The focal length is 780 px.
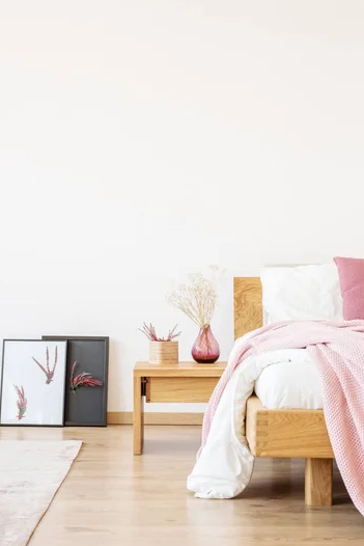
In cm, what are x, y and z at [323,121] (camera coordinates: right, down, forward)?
(88, -95, 489)

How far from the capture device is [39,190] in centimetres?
483

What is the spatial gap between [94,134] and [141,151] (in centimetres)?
31

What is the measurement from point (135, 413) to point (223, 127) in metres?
1.97

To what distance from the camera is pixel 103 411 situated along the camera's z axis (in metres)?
4.68

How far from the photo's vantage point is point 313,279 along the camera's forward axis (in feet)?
14.2

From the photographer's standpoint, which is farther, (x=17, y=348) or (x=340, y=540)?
(x=17, y=348)

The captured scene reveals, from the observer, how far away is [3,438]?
13.7ft

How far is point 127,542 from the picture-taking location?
92.5 inches

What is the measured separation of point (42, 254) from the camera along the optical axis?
190 inches

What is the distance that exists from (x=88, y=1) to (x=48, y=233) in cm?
147

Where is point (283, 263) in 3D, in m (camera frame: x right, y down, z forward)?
(0.63, -0.06, 4.82)

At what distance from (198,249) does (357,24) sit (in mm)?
1739

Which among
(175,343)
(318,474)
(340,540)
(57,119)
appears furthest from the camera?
(57,119)

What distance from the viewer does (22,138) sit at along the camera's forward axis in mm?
4853

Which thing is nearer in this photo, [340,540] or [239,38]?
[340,540]

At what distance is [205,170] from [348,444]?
2.58 meters

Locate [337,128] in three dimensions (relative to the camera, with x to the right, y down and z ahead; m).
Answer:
(0.97, -0.91, 4.88)

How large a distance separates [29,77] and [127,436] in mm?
2294

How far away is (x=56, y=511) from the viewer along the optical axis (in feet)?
8.88

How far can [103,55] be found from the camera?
488 centimetres

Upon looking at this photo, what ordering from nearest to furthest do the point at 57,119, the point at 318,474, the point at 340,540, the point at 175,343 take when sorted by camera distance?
the point at 340,540, the point at 318,474, the point at 175,343, the point at 57,119

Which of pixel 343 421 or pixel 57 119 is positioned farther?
pixel 57 119
